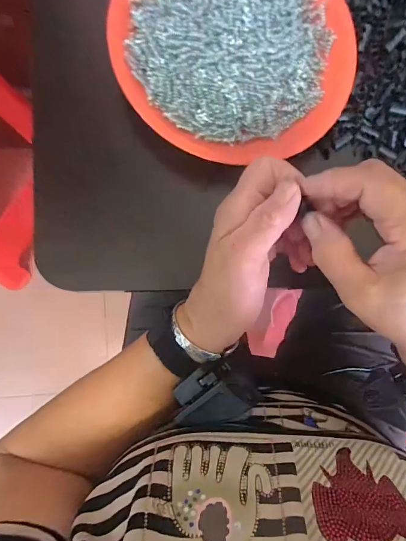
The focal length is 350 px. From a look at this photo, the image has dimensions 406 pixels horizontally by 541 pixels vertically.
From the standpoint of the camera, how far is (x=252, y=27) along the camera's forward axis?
1.026ft

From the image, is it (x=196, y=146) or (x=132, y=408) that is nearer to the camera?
(x=132, y=408)

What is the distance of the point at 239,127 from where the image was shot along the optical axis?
0.31 metres

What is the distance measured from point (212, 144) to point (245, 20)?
10.3cm

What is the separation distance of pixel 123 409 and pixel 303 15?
357 millimetres

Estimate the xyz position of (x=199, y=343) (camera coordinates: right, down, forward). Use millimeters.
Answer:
(-1, 53, 238)

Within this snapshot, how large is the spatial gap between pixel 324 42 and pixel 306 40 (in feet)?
0.05

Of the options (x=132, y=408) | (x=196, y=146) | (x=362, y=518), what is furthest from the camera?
(x=196, y=146)

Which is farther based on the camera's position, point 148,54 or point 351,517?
point 148,54

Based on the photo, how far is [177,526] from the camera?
0.17m

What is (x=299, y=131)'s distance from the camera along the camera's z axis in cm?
30.4

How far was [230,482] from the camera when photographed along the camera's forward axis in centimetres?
19.4

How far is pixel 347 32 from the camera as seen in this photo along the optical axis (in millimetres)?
309

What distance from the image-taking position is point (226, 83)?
304mm

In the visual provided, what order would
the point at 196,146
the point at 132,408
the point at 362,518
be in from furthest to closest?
the point at 196,146
the point at 132,408
the point at 362,518

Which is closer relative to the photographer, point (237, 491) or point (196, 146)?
point (237, 491)

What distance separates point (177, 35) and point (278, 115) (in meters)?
0.10

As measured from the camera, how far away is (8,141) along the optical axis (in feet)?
3.65

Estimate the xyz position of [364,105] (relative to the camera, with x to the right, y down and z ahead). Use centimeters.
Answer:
(14.4, -14.2, 31.4)

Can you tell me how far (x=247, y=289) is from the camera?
0.701 feet

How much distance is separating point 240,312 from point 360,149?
0.675ft

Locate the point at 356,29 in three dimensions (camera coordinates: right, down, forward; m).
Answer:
(0.131, -0.197, 0.308)

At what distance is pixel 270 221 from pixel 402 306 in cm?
9.3
